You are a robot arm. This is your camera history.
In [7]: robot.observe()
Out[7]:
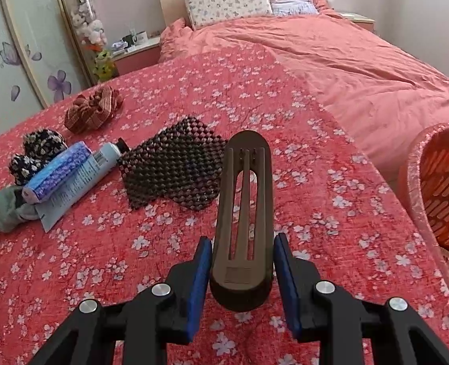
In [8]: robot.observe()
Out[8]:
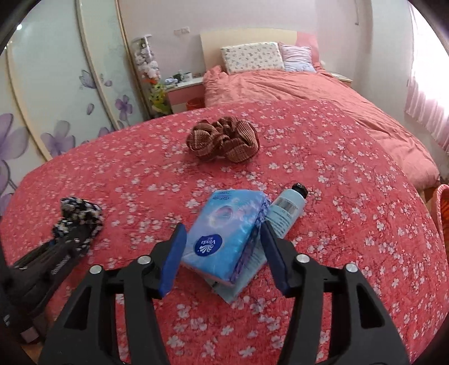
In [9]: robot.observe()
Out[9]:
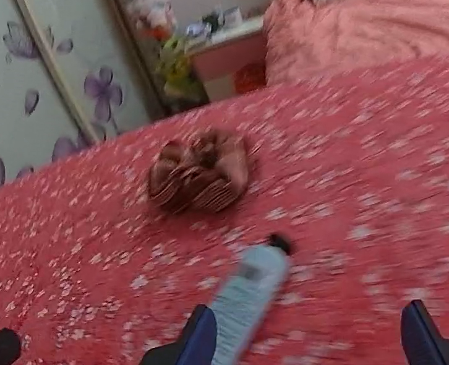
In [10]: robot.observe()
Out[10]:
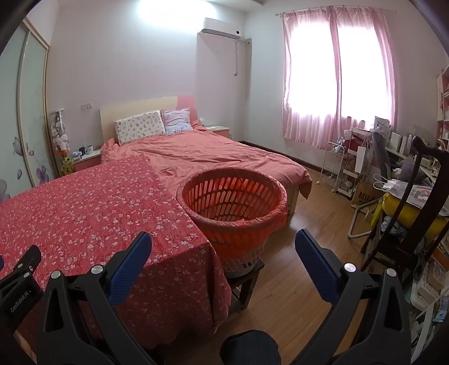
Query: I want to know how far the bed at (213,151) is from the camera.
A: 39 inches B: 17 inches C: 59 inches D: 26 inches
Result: C
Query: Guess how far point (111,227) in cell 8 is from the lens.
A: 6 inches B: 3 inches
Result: A
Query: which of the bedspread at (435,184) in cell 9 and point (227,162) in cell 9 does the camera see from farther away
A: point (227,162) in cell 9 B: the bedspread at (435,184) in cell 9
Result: A
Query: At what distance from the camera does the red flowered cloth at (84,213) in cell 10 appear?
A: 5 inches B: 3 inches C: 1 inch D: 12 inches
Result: D
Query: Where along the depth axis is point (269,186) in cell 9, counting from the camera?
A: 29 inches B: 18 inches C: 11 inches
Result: C
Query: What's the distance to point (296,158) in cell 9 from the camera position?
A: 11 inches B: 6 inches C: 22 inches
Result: A
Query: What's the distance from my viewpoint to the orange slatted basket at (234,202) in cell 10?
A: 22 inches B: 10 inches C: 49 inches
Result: A
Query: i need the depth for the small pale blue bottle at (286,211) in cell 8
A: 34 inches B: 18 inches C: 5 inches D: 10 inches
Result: C
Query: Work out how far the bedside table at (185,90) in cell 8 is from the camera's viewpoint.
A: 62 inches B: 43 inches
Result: A
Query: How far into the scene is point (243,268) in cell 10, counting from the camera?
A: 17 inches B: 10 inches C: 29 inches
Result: A
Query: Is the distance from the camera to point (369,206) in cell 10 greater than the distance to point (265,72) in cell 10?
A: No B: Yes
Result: A
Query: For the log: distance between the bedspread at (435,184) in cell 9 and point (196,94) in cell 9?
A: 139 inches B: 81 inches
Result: B
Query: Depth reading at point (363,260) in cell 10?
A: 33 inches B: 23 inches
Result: A
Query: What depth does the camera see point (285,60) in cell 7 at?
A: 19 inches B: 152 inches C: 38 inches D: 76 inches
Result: C
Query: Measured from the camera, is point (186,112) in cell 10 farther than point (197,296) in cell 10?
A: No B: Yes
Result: B
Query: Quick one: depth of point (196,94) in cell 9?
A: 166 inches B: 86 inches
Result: B
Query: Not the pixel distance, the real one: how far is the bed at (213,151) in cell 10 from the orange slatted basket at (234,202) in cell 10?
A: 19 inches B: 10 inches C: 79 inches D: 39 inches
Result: D
